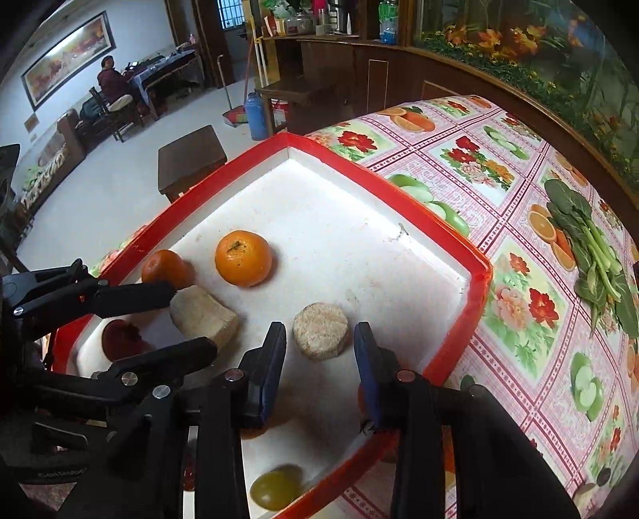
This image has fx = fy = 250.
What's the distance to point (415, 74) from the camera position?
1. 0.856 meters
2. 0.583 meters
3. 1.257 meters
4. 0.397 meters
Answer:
1
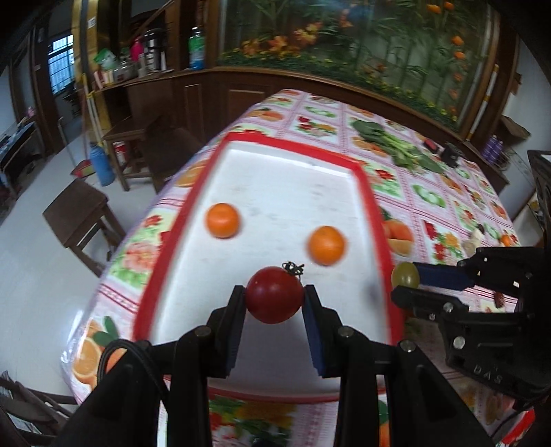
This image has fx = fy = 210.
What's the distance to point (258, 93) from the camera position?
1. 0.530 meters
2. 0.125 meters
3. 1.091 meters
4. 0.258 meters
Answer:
3
